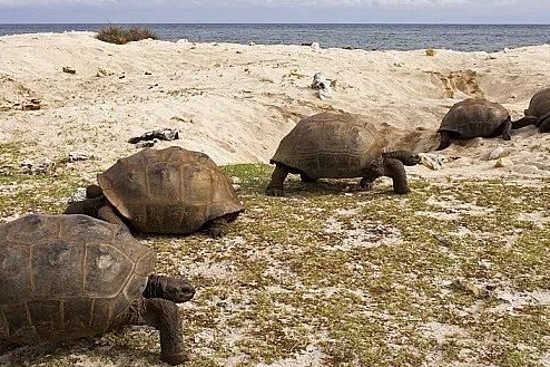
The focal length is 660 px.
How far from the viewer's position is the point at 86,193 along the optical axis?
753cm

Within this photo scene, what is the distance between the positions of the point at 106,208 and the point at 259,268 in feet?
5.85

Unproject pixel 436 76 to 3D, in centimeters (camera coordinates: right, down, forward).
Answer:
(503, -333, 2102)

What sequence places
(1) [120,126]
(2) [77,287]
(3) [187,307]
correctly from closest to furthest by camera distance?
(2) [77,287] < (3) [187,307] < (1) [120,126]

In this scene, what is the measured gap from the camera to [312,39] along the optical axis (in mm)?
70633

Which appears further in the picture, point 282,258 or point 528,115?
point 528,115

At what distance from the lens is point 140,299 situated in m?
4.68

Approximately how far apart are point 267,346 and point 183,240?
234 cm

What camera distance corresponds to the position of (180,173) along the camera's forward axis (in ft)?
22.7

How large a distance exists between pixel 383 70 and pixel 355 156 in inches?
492

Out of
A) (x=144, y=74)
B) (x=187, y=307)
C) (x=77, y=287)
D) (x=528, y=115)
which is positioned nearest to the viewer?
(x=77, y=287)

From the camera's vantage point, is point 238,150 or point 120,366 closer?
point 120,366

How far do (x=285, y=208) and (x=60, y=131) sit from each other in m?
5.31

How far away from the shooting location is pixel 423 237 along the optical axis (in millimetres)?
7034

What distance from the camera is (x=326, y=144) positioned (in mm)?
8780

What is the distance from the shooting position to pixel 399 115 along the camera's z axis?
15892mm

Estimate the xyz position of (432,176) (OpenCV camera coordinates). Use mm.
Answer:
(2372, -101, 10184)

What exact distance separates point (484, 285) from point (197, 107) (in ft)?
28.5

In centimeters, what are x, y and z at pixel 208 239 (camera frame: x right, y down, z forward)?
(-70, 59, 694)

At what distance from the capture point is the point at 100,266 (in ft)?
14.9

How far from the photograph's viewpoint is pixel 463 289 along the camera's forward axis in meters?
5.77

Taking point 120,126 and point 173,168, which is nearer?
point 173,168

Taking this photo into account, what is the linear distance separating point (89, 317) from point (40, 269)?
465mm
